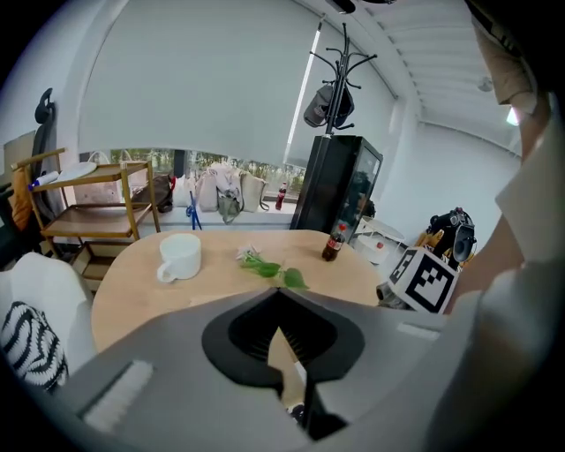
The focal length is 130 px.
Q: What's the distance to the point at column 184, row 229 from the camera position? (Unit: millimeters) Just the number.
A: 801
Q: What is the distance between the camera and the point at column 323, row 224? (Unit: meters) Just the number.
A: 0.910
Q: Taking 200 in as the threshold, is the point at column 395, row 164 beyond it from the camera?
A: No.
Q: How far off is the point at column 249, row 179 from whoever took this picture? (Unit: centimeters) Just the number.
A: 88.8
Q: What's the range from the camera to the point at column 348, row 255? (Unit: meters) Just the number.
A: 0.592
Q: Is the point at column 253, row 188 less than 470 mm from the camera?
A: No.
